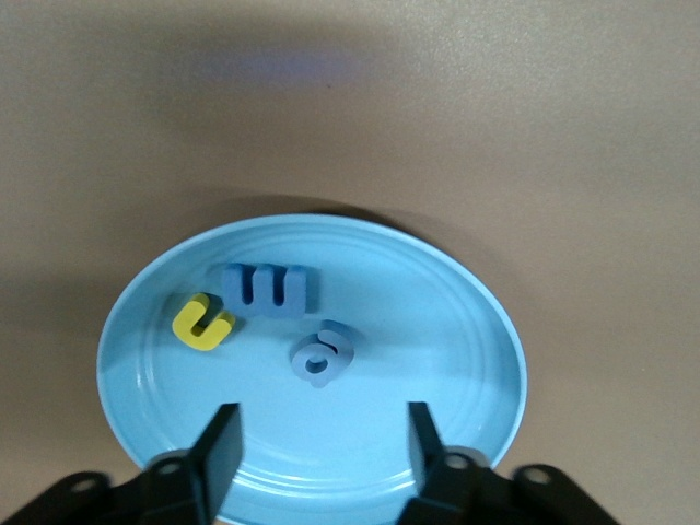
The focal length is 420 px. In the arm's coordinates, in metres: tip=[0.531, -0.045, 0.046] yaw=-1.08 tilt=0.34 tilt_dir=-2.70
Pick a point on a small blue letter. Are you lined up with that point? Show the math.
Small blue letter: pixel (322, 357)
Spot straight below the gripper: (330, 348)
Offset right in the image ~ -0.005 m
Offset up in the image ~ -0.009 m
Image right, in the arm's axes = (cos(yaw), sin(yaw)) = (cos(-1.08), sin(-1.08)) = (0.471, -0.882)
Image up, in the arm's axes = (-sin(yaw), cos(yaw)) = (0.882, 0.471)
Move = offset right * image right + offset up * image up = -0.005 * (0.471, -0.882) + (-0.009) * (0.882, 0.471) = (-0.010, 0.000) m
New position = tip + move = (0.531, -0.045) + (-0.010, 0.000) = (0.521, -0.045) m
Distance to move = sqrt((-0.010)**2 + 0.000**2) = 0.010 m
Lined up (within 0.02 m)? 0.010 < 0.02, so yes
